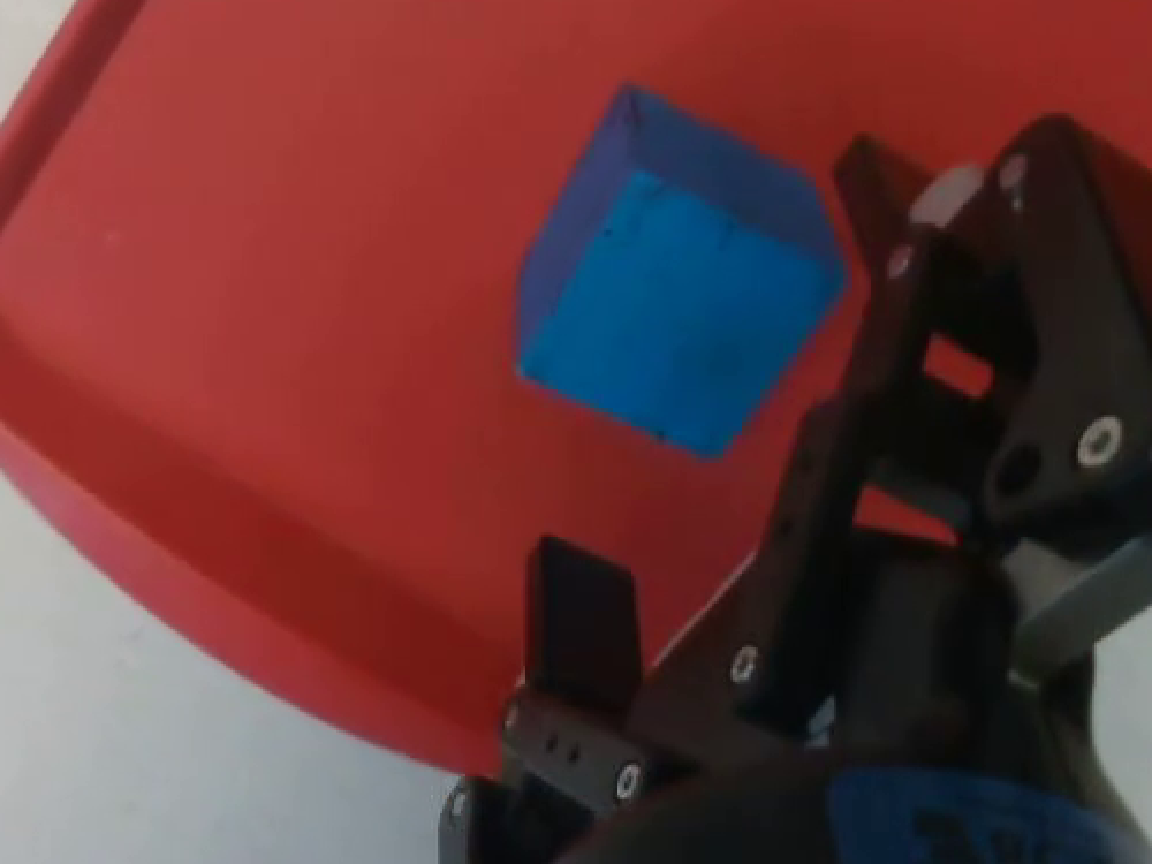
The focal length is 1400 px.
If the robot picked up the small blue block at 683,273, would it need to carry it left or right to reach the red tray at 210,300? left
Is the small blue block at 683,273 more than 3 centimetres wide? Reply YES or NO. YES.
